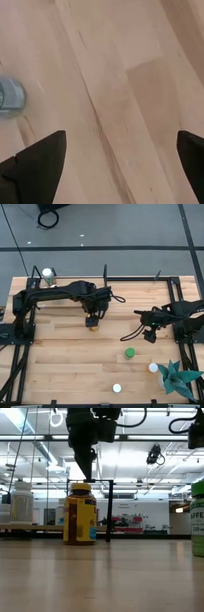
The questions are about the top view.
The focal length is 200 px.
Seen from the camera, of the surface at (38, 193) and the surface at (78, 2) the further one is the surface at (78, 2).
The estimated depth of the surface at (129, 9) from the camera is 225 millimetres.
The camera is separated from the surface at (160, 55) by 220 millimetres.
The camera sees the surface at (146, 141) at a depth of 217 millimetres.
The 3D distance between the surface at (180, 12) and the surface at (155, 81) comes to 82 millimetres.
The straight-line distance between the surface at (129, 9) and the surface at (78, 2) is 60 millimetres.
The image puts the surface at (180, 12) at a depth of 220 millimetres.
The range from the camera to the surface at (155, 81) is 219 millimetres.
